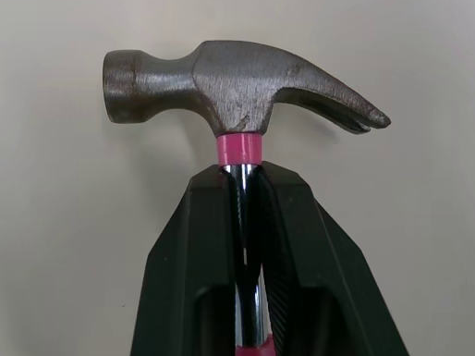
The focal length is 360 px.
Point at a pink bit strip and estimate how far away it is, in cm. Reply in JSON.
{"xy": [236, 148], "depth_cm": 9.2}
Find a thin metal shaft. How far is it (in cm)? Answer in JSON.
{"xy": [252, 326], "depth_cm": 8.5}
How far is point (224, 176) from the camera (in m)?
0.089
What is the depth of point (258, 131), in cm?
9.2
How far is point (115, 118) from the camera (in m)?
0.099
